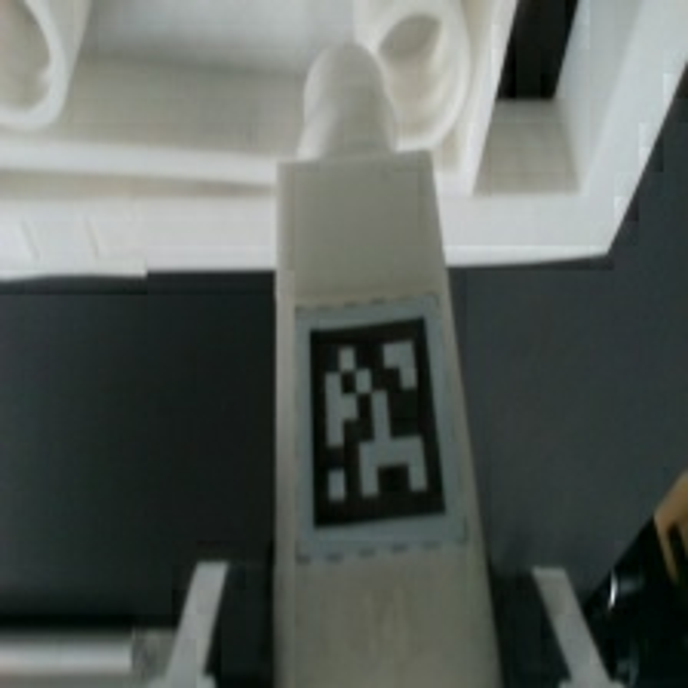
The camera depth at the surface at (511, 90) is 0.184m.
The surface at (551, 535) is at a depth of 0.412m.
Out of the surface at (152, 185) and the surface at (554, 385), the one further from the camera is the surface at (554, 385).
Between the surface at (594, 296) and the surface at (198, 462), the object deeper in the scene is the surface at (198, 462).
The camera depth at the surface at (511, 81) is 0.182m.
The surface at (551, 535) lies at a distance from the surface at (554, 385) of about 0.151m.
Straight-line distance, the surface at (152, 185) to the surface at (511, 81): 0.130m.
